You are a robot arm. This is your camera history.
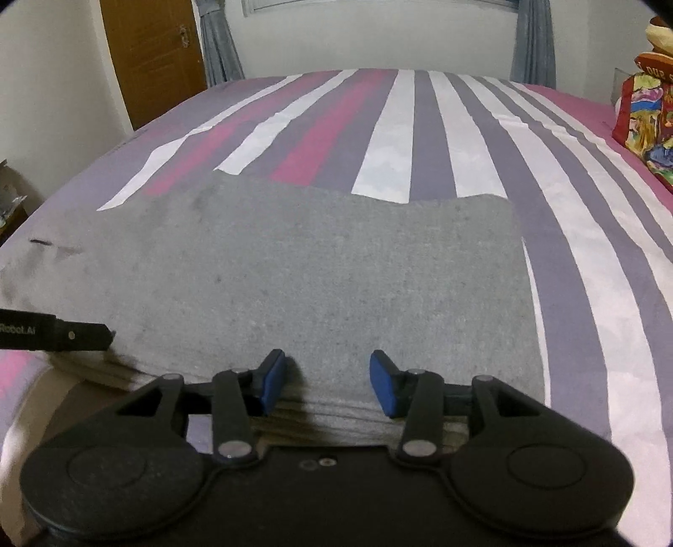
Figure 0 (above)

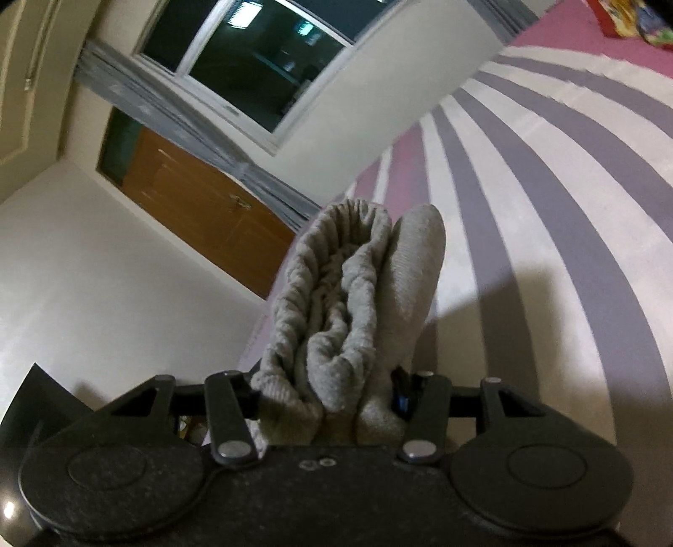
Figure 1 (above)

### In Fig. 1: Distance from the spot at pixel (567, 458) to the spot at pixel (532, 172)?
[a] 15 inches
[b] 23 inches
a

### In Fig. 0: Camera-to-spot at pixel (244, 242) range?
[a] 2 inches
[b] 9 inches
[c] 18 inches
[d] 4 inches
b

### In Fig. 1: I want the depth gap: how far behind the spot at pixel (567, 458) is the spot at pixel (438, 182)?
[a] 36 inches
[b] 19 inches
b

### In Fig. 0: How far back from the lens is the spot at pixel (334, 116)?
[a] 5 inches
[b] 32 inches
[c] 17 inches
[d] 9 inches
c

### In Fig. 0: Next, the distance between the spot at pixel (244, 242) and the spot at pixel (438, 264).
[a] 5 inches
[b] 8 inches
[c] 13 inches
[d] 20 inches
a

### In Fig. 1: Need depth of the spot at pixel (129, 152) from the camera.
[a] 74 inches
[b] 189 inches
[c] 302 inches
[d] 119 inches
a

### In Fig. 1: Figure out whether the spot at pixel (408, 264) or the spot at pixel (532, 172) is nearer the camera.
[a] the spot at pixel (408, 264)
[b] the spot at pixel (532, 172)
a

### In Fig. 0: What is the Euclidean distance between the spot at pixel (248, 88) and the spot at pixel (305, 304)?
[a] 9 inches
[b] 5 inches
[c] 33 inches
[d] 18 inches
c

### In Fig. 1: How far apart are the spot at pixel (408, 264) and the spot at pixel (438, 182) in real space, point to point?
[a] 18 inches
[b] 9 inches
a

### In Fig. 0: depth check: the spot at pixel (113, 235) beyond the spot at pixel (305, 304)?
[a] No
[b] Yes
b

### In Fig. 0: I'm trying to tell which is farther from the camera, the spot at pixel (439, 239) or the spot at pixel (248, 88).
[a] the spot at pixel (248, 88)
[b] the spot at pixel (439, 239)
a

